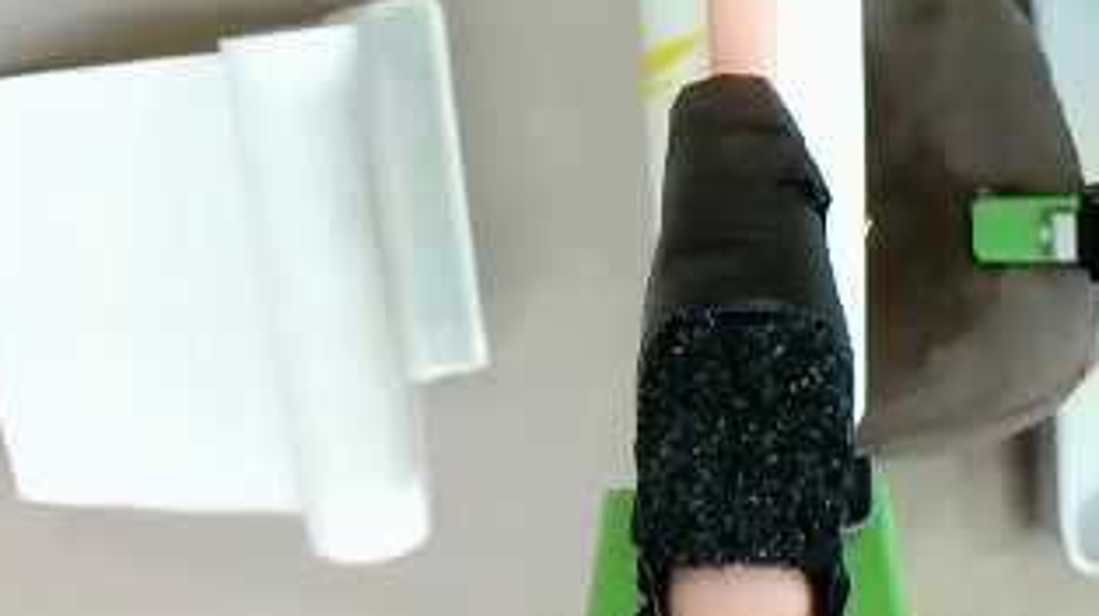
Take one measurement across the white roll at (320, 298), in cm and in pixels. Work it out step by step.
True span ~ 2.6 cm
Opposite edges: (263, 307), (391, 287)
Span in the image = sqrt((391 - 263)**2 + (307 - 287)**2) = 130 px
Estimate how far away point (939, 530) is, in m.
0.55
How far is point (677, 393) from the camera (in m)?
0.11
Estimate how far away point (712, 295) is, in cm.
11.2
